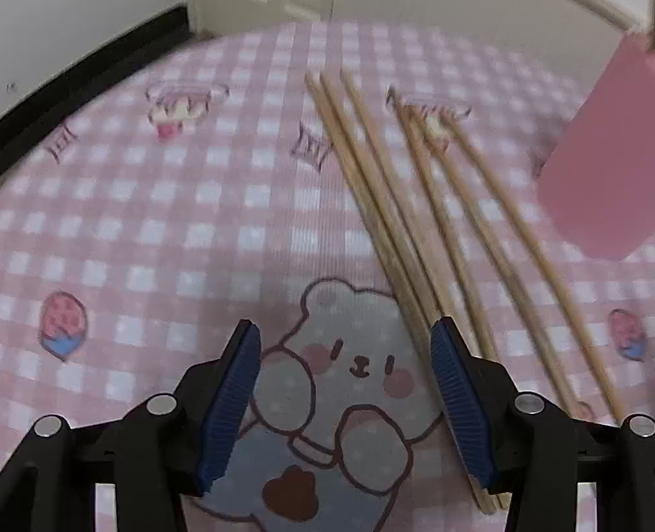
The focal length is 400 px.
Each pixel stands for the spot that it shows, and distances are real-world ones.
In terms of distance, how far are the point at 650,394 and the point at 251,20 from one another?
1.511 metres

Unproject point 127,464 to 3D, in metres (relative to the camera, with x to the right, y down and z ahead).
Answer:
(-0.036, 0.037, 0.061)

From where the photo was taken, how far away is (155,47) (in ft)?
4.364

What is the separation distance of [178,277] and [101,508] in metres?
0.105

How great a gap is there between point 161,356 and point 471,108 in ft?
0.747

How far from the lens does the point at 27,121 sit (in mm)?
1074

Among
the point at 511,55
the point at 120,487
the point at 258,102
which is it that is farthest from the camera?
the point at 511,55

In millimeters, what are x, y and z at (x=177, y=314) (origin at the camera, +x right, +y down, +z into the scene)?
(-61, 21, 158)

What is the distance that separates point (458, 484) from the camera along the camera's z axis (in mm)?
134

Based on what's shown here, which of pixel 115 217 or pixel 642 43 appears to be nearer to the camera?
pixel 642 43

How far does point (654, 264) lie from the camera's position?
19.2 cm

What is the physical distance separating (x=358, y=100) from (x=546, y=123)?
5.30 inches

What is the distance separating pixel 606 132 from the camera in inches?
5.80

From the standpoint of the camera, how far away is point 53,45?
3.260 feet

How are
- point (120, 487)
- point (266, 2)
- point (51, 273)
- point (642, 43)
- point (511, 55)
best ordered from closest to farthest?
point (120, 487)
point (642, 43)
point (51, 273)
point (511, 55)
point (266, 2)

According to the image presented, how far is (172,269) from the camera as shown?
16.8cm

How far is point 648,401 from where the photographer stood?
0.492 feet

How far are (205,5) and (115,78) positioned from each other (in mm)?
454

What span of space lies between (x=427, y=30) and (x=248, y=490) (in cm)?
33.2

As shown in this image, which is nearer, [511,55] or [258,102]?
[258,102]

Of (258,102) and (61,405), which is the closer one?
(61,405)

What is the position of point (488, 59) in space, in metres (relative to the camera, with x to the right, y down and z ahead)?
(0.126, -0.160, 0.271)

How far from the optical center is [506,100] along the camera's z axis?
24.5 cm
